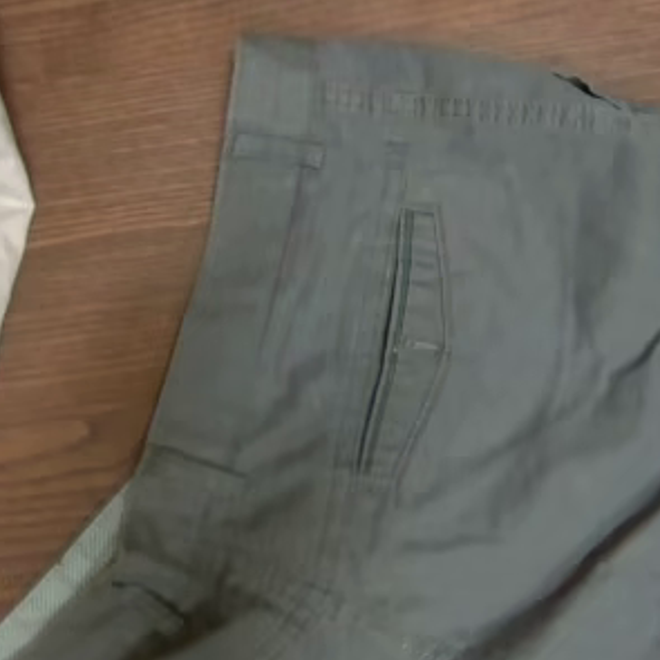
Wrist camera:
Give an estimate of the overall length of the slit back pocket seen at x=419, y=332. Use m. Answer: 0.134 meters
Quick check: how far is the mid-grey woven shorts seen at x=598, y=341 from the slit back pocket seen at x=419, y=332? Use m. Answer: 0.090 meters
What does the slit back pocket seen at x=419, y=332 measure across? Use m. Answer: 0.033 meters
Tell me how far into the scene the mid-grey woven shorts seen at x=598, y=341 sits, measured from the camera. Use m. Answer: 0.364 meters
